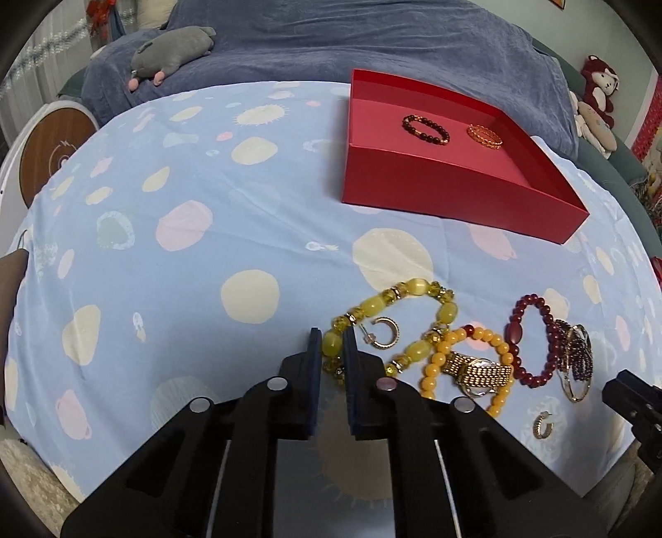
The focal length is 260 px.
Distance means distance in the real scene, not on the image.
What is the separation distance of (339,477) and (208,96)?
507 millimetres

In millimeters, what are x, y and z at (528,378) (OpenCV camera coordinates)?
(125, 70, 114)

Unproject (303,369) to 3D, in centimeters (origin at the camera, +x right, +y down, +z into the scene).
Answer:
(-1.1, 3.8, 9.0)

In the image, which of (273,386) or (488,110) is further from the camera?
(488,110)

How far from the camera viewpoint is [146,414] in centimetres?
9.4

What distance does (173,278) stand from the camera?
14.0cm

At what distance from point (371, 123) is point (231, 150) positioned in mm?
162

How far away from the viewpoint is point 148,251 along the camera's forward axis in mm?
149

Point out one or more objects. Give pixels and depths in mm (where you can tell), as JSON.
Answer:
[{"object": "orange bead bracelet", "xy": [488, 337]}, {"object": "red tray", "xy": [455, 186], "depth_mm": 156}, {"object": "gold bracelet", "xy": [485, 137]}, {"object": "yellow-green bracelet", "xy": [414, 290]}, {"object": "grey plush toy", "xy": [172, 46]}, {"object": "dark bead bracelet", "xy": [426, 129]}]

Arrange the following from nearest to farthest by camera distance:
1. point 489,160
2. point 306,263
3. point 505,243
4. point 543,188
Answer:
1. point 306,263
2. point 505,243
3. point 543,188
4. point 489,160

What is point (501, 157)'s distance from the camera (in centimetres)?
26.8

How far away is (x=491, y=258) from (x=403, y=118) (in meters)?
0.225

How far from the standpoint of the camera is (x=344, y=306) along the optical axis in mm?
139

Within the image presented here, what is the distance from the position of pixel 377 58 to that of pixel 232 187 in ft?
3.035

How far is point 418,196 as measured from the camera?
169mm

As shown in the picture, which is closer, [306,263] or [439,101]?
[306,263]

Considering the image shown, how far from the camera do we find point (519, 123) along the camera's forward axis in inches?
27.19

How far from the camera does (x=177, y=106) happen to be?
0.309 meters
